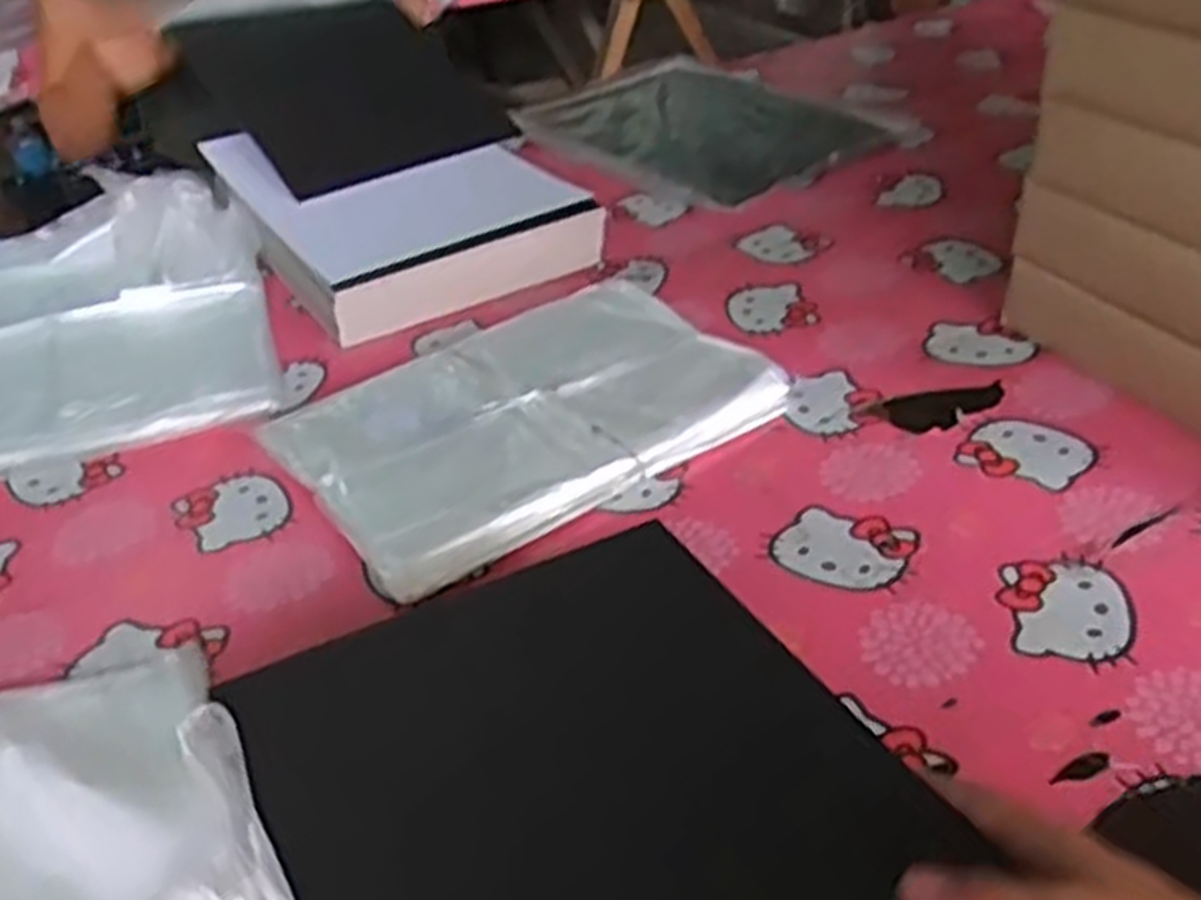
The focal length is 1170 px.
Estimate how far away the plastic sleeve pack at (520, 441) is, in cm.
84.0
